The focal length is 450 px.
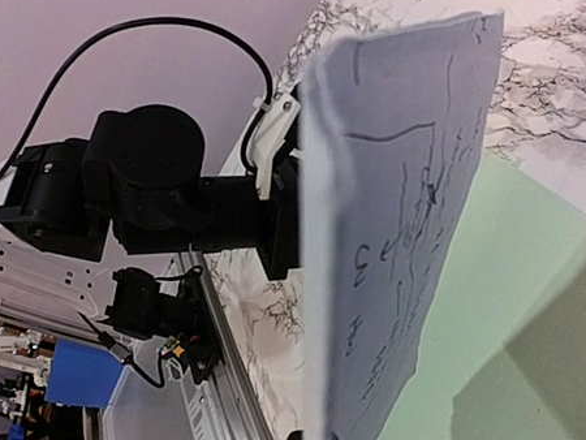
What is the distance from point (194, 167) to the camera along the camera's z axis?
24.4 cm

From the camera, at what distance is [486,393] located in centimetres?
24.0

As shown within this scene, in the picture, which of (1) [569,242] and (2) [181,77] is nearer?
(1) [569,242]

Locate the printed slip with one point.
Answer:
(391,247)

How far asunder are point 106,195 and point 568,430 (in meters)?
0.31

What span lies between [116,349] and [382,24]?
544mm

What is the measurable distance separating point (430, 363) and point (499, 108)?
19.4 centimetres

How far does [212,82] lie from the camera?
0.68 metres

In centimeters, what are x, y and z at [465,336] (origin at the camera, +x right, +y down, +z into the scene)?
(11.2, 7.6, 26.8)

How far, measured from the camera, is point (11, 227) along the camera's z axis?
0.28 metres

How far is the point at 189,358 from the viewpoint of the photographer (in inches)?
23.45

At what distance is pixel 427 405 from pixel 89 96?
623mm

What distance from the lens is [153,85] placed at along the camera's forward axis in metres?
0.65

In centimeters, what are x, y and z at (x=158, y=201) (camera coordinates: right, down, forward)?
(-7.7, -1.1, 24.6)

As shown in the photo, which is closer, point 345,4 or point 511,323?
point 511,323

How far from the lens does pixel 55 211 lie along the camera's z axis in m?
0.28

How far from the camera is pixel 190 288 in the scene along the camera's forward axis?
66.7 centimetres
